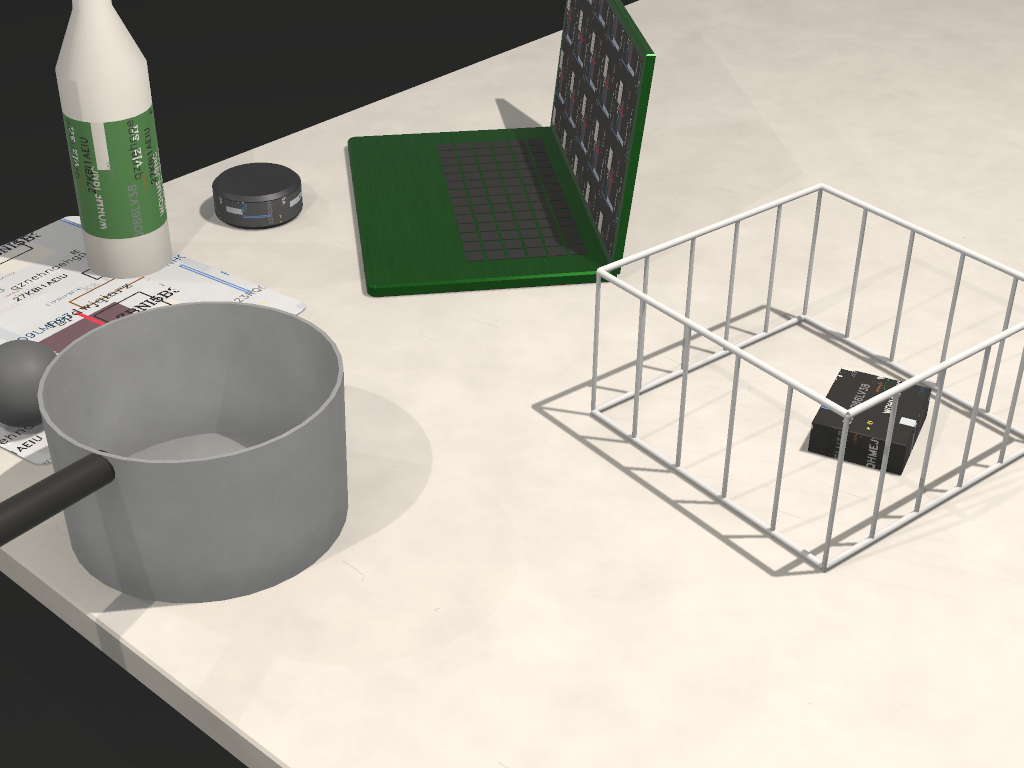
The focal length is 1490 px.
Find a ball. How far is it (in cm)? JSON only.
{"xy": [22, 381], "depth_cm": 109.8}
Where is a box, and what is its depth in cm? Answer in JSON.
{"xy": [870, 421], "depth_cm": 110.8}
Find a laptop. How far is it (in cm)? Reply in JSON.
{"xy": [514, 178], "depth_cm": 149.5}
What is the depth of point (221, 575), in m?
0.964
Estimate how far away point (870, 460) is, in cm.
110.2
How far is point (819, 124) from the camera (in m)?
1.649
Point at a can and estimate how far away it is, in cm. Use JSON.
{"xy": [257, 195], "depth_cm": 140.8}
